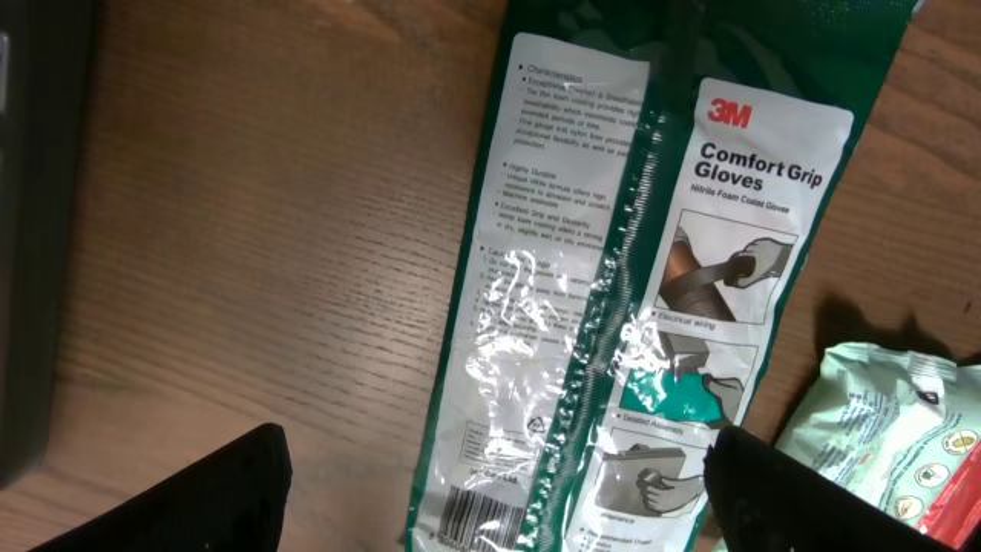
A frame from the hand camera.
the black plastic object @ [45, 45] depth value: 168mm.
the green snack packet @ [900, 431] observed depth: 199mm.
